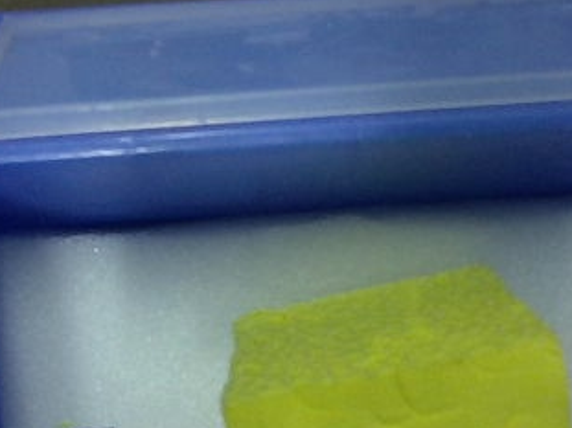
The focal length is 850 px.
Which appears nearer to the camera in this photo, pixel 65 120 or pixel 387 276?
pixel 65 120

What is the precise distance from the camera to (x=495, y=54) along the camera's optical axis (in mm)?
166

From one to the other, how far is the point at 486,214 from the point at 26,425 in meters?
0.117

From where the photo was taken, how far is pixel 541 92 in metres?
0.162

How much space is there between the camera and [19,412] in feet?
0.662

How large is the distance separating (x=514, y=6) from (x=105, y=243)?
0.105m

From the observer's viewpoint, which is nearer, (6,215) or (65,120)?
(65,120)

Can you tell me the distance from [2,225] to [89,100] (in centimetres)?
4.9

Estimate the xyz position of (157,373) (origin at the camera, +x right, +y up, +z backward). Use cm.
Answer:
(-3.0, -3.7, -20.1)

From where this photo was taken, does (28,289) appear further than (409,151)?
Yes

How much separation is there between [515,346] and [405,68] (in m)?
0.057

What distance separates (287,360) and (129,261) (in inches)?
2.31

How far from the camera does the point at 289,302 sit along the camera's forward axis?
0.653 ft

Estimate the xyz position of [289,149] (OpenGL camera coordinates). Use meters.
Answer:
(0.001, 0.013, -0.166)

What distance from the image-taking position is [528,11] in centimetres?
17.4

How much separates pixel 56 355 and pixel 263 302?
0.049 m

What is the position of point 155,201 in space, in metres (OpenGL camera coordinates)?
(-0.029, 0.003, -0.188)

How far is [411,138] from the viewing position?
0.165 meters

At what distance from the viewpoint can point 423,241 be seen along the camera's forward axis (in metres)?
0.198

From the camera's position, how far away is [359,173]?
7.06 inches

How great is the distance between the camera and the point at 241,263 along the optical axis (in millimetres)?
198
